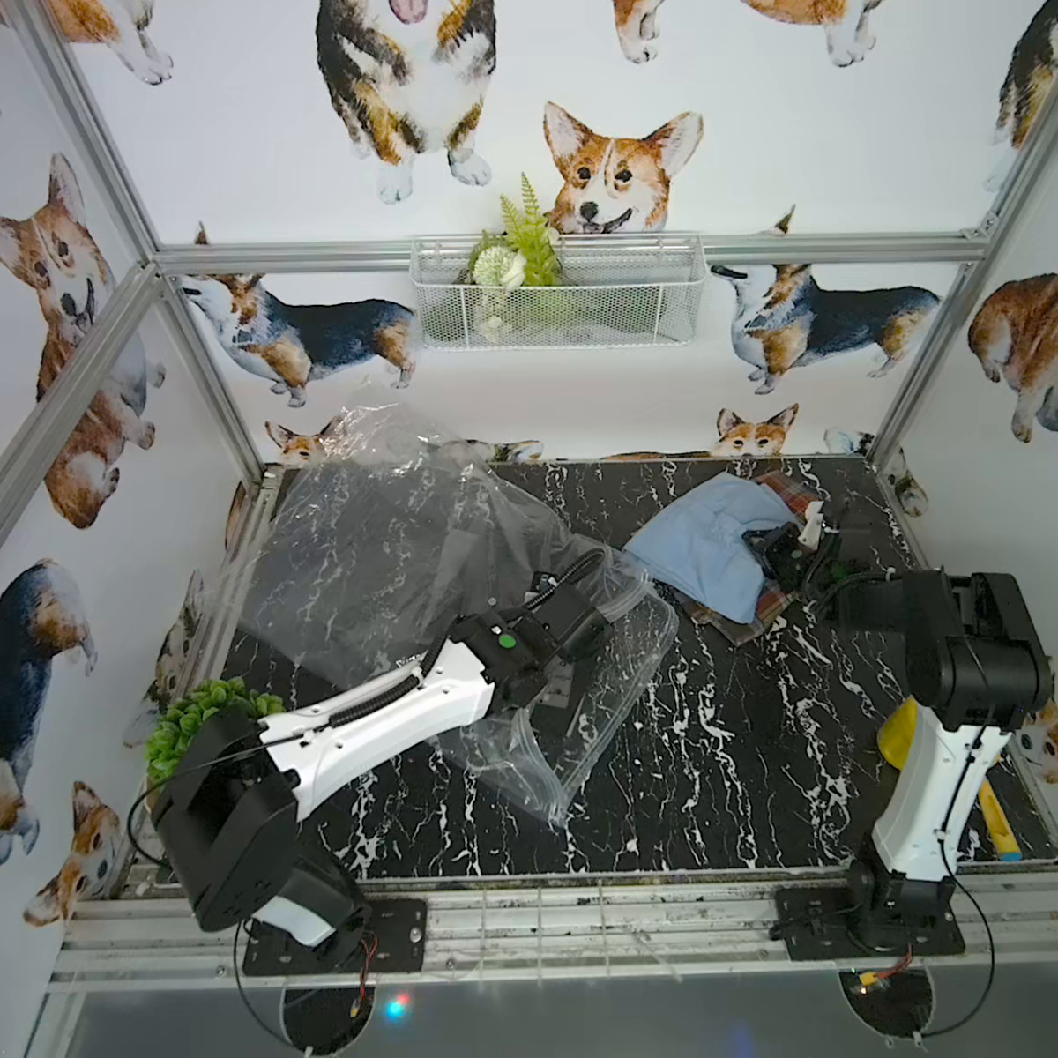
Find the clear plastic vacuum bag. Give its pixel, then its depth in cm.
(398, 530), 114.8 cm
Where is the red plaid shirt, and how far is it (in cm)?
(798, 501), 114.1 cm
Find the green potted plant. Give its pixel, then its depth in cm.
(230, 695), 75.9 cm
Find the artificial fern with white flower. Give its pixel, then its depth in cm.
(511, 268), 83.0 cm
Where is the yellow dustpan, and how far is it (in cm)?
(996, 825), 81.6 cm
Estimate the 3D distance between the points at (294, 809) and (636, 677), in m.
0.61
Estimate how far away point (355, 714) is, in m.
0.48
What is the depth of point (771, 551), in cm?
94.9
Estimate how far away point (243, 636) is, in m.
1.01
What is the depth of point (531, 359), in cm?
111.9
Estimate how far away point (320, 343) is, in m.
1.07
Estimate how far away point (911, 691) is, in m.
0.60
